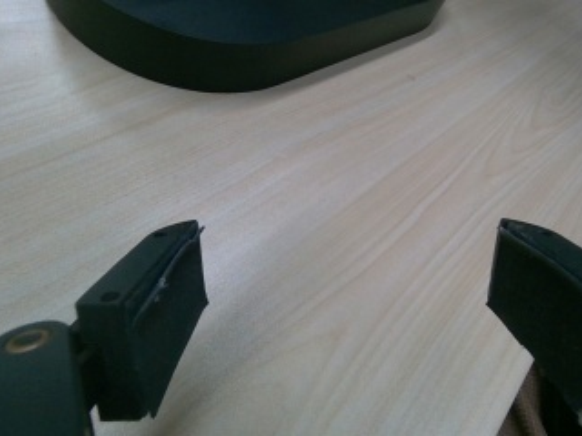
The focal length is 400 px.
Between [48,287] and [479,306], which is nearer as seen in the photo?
[48,287]

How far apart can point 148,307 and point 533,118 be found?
0.30 meters

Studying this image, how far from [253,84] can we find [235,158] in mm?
47

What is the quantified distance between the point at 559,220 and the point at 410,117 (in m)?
0.11

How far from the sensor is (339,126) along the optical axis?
20.9 cm

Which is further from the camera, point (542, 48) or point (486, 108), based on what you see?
point (542, 48)

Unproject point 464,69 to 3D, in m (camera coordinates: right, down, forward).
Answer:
(0.127, -0.108, 0.281)

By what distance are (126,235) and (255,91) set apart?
0.10m

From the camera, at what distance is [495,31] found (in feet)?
1.09

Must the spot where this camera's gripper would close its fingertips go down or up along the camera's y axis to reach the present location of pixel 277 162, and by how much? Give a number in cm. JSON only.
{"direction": "up", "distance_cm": 3.2}

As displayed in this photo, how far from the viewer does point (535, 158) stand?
0.25 meters

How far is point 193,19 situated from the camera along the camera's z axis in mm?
179

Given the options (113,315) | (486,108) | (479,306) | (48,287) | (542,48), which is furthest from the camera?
(542,48)

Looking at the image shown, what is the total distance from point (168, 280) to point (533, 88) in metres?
0.33

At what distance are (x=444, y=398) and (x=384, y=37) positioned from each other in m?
0.21

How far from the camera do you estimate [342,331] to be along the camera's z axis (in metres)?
0.15

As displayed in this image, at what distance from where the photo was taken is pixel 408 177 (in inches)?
8.06

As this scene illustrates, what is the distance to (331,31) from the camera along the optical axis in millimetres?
206

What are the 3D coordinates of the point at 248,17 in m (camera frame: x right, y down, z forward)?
(-0.021, -0.099, 0.195)

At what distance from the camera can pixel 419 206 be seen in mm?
196

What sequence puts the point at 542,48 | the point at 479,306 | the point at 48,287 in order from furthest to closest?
the point at 542,48, the point at 479,306, the point at 48,287

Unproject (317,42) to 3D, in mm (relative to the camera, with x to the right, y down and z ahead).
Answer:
(14, -92, 205)

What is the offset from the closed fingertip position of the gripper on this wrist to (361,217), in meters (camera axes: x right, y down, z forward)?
(0.017, -0.007, 0.070)

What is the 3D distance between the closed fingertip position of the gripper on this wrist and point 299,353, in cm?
5.3

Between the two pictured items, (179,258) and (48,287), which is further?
(48,287)

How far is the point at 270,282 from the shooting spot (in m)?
0.15

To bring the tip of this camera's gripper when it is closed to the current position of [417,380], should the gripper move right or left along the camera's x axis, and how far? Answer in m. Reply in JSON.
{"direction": "right", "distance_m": 0.033}
